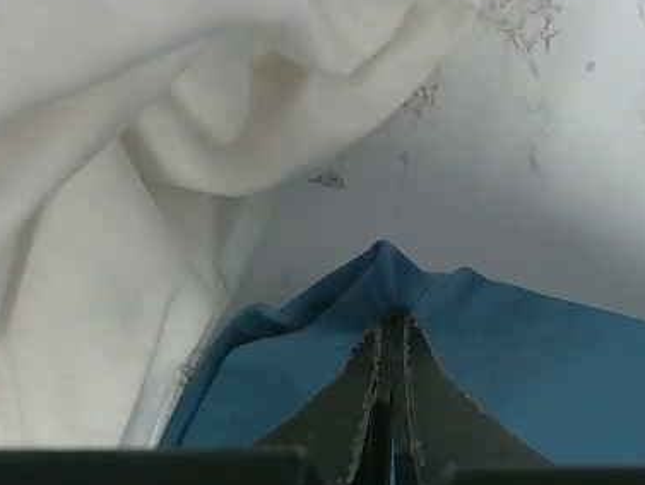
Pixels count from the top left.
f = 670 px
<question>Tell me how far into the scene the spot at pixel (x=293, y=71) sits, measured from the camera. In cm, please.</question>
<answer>approximately 17.5cm</answer>
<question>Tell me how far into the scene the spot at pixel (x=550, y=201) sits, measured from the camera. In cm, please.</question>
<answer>approximately 24.2cm</answer>
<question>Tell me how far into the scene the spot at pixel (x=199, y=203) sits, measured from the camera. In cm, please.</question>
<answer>approximately 17.2cm</answer>
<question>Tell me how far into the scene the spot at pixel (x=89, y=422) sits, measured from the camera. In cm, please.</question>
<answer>approximately 15.3cm</answer>
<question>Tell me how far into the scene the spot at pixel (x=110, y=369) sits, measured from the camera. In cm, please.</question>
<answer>approximately 15.3cm</answer>
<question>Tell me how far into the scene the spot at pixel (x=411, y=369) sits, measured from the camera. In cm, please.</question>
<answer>approximately 10.8cm</answer>
